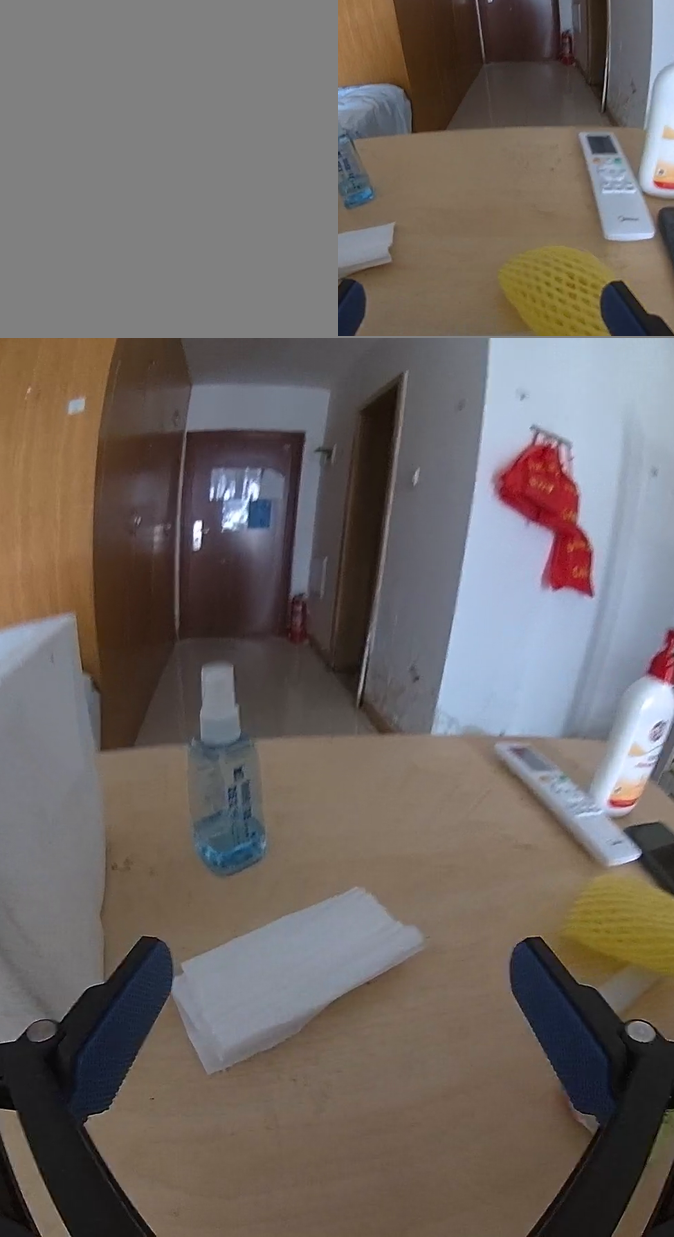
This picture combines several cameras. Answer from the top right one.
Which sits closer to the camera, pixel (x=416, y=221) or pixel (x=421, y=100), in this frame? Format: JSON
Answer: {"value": "pixel (x=416, y=221)"}
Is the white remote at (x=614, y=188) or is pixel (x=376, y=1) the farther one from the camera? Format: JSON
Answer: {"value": "pixel (x=376, y=1)"}
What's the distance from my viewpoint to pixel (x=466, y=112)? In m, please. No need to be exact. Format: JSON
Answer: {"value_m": 2.5}
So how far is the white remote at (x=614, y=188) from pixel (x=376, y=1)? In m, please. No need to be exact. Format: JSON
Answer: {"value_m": 1.6}
